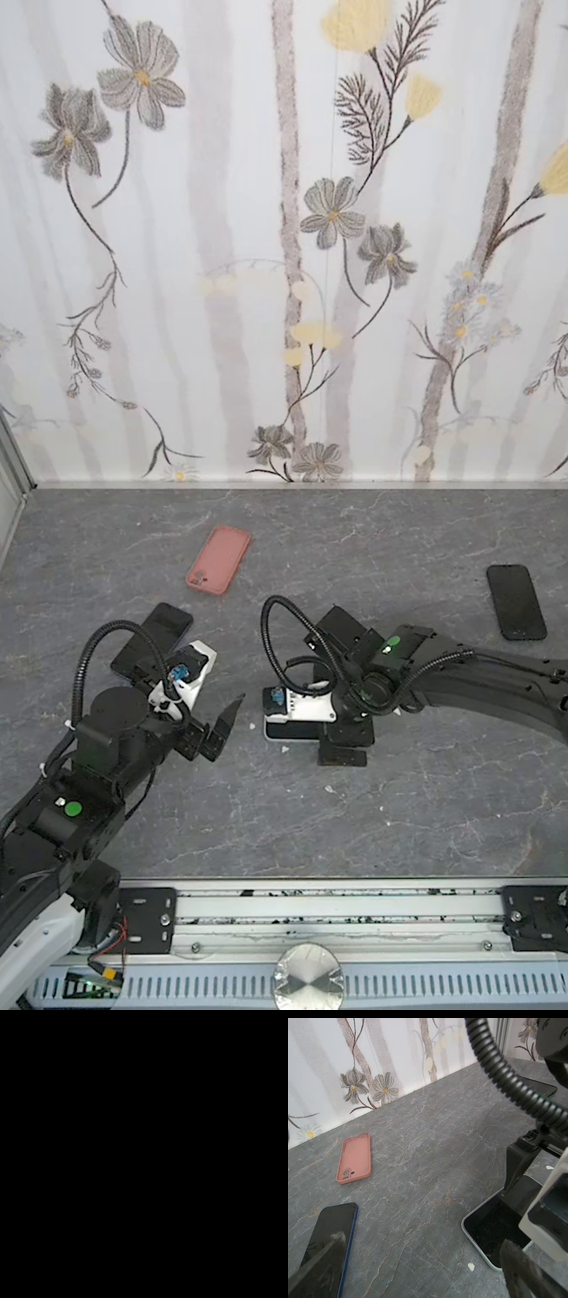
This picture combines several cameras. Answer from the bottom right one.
Query: how far forward along the gripper's pointing direction is the blue-edged phone @ (335, 1219) relative to the finger tips
(A) 8.3 centimetres
(B) 14.4 centimetres
(C) 43.1 centimetres
(D) 24.9 centimetres
Result: B
Query: Could you tell me how far to the left or right the blue-edged phone @ (335, 1219) is from the fingers?
(A) 15.2 centimetres right
(B) 15.2 centimetres left
Result: B
